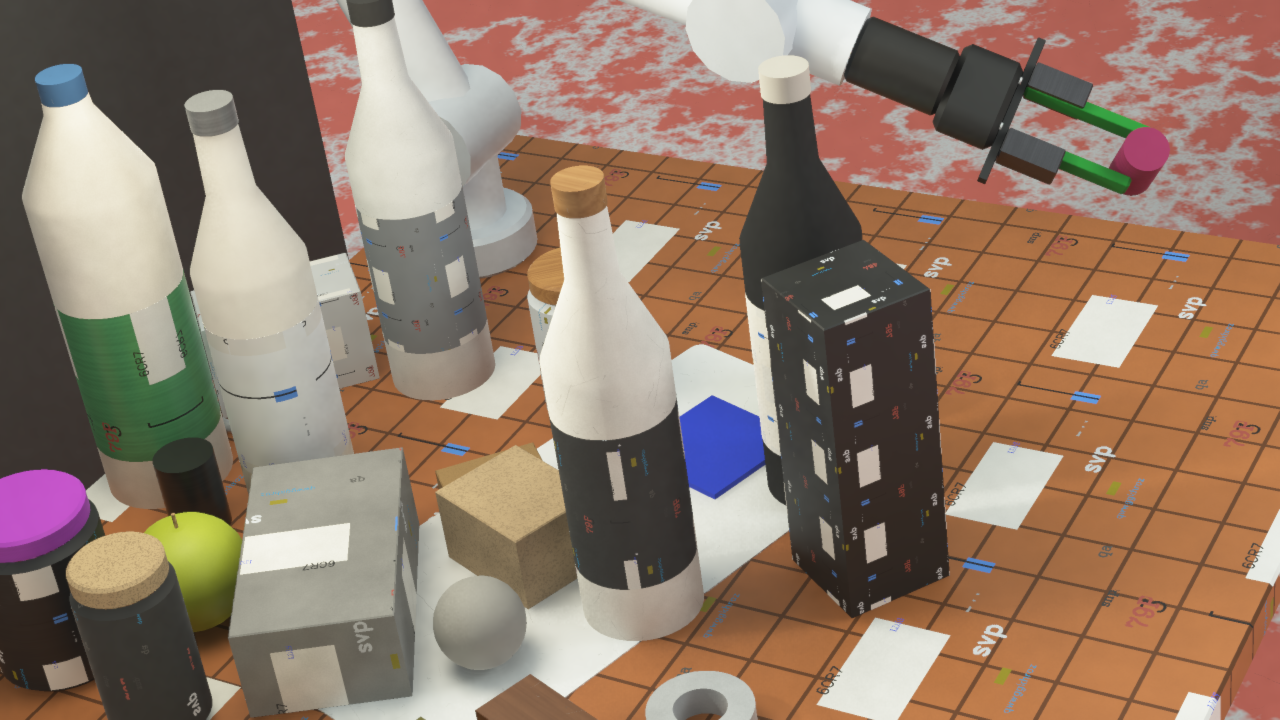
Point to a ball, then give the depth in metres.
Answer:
[479,622], 1.391 metres

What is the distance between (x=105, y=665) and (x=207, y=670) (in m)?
0.104

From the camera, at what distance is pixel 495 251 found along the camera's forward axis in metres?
1.815

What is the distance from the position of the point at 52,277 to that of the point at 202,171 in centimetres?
14.3

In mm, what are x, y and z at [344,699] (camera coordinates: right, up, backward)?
(-178, -204, -1411)

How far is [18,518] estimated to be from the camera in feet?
4.655

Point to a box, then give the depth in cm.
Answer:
(858,425), 135.7 cm

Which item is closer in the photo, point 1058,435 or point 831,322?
point 831,322

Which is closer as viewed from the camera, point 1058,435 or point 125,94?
point 1058,435

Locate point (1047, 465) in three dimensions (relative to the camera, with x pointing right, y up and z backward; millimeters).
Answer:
(266, -69, -1531)

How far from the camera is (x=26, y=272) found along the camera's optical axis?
6.080ft

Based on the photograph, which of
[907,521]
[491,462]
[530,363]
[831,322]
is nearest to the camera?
[831,322]

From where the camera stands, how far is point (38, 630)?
142.8cm

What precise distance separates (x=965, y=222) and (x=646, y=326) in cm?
53.5

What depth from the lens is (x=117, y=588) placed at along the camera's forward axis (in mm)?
1338

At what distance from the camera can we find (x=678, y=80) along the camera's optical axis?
3554 mm

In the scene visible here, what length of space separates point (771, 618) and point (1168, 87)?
2.090 meters

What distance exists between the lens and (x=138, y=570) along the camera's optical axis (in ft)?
4.423

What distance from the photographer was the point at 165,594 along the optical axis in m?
1.358
